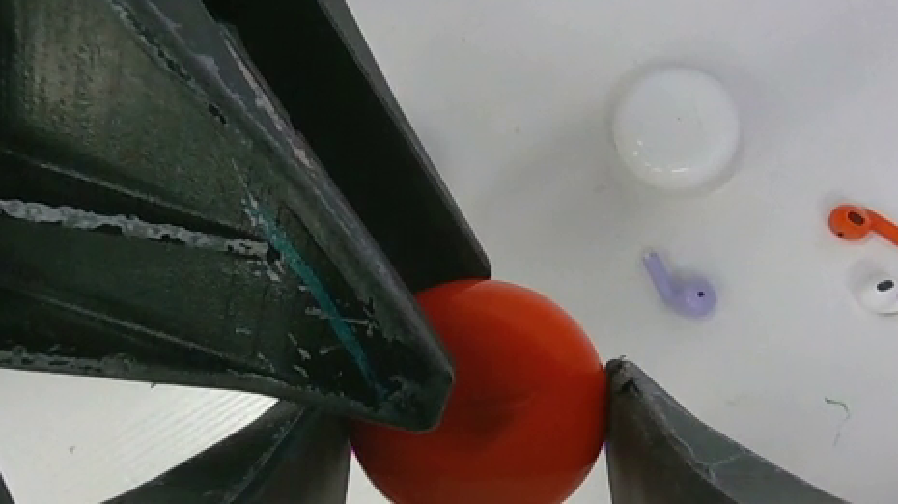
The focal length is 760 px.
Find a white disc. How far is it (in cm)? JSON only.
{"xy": [676, 118], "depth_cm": 29.4}
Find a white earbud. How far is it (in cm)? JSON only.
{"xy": [883, 296], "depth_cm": 28.4}
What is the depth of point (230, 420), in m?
0.314
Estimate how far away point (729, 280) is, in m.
0.299
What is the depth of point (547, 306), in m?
0.138
